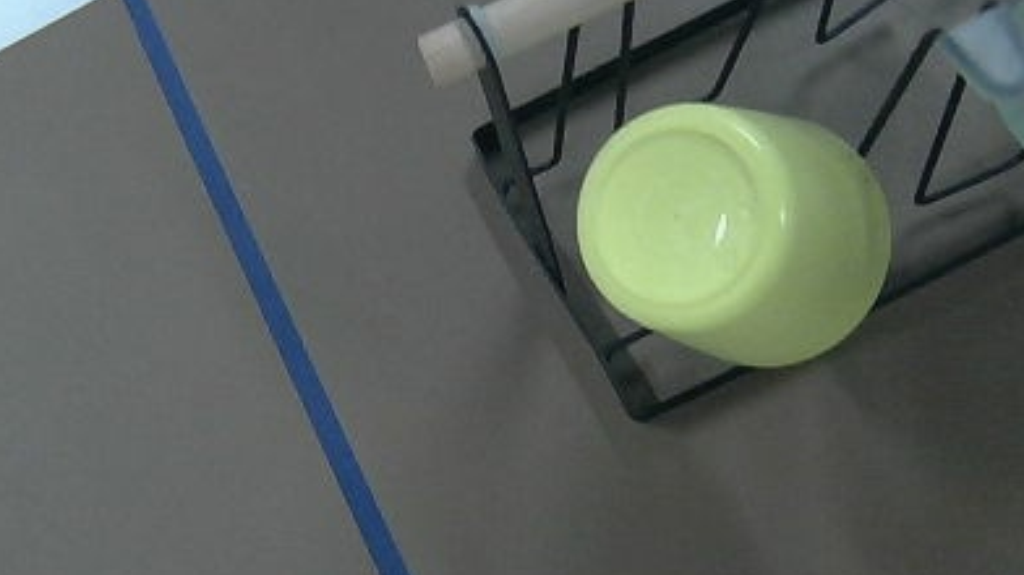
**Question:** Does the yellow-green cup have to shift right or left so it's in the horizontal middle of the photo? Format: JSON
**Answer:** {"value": "left"}

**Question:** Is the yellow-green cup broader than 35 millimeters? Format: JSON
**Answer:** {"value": true}

